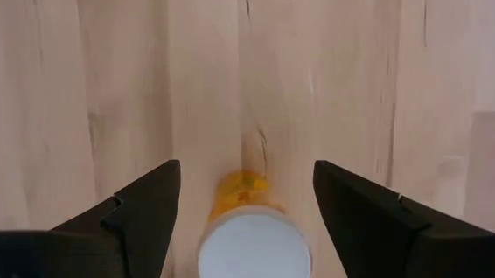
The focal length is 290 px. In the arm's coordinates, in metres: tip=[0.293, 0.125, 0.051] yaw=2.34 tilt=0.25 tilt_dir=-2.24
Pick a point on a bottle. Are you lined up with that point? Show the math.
Bottle: pixel (251, 225)
Going straight down, the gripper lands at: (245, 142)
Error right in the image ≈ 0.000 m
Error up in the image ≈ -0.020 m
Image right, in the arm's axes = (cos(yaw), sin(yaw)) = (cos(2.34), sin(2.34)) = (-0.696, 0.718)
Image up, in the arm's axes = (-sin(yaw), cos(yaw)) = (-0.718, -0.696)
Move = error right · image right + error up · image up = 0.000 · (-0.696, 0.718) + (-0.020) · (-0.718, -0.696) = (0.014, 0.014) m
Goal = tip + move = (0.293, 0.125) + (0.014, 0.014) = (0.307, 0.139) m
Distance to move = √(0.014² + 0.014²) = 0.01980 m
Lined up (within 0.02 m)? 0.01980 < 0.02, so yes
